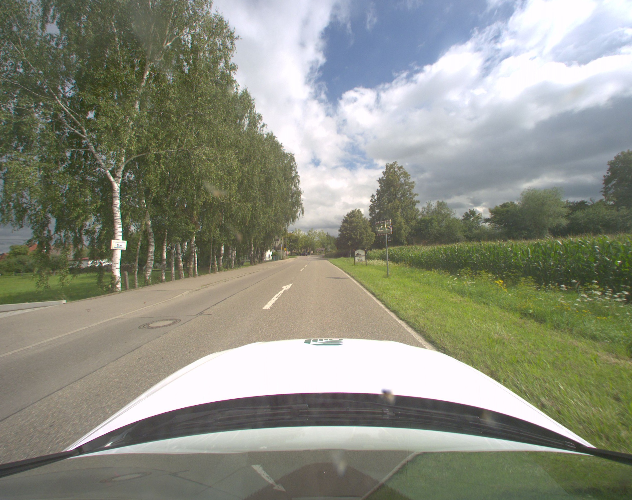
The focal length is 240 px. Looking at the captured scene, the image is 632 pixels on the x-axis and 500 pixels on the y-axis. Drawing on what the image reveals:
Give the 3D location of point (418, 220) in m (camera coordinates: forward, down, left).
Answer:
(60.67, -7.07, -25.08)

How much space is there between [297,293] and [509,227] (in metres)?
59.2

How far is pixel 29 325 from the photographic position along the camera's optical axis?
16.9ft

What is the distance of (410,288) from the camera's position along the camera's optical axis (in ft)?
29.2

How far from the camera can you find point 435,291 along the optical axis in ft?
26.7

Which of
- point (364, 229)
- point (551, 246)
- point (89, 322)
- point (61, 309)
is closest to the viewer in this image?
point (89, 322)

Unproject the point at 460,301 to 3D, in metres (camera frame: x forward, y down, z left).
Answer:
(6.67, 1.47, -3.94)

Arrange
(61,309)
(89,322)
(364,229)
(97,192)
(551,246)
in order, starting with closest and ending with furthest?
(89,322), (61,309), (551,246), (97,192), (364,229)

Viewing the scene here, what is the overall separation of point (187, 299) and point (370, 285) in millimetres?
6691

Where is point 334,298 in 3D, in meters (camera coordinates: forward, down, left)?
(7.29, 1.53, -0.42)

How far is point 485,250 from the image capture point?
1308 centimetres

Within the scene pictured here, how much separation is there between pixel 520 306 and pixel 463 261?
9213 mm

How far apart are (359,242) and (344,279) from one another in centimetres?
4006

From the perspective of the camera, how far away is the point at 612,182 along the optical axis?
54.3 meters

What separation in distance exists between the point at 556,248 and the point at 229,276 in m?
16.4

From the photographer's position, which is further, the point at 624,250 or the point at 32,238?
the point at 32,238

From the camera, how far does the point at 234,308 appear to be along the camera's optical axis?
6.33 metres

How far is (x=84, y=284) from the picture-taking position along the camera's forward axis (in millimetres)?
25539

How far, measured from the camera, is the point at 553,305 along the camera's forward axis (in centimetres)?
526

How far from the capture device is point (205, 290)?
31.6ft

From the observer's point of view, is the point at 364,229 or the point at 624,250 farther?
the point at 364,229

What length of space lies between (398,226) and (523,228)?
30.3 metres
